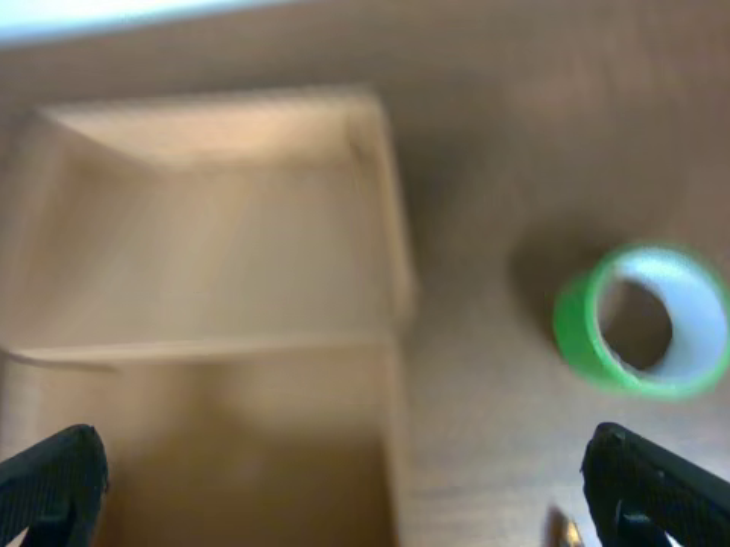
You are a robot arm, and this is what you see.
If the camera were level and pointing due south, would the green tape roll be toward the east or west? West.
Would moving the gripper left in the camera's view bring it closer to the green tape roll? No.
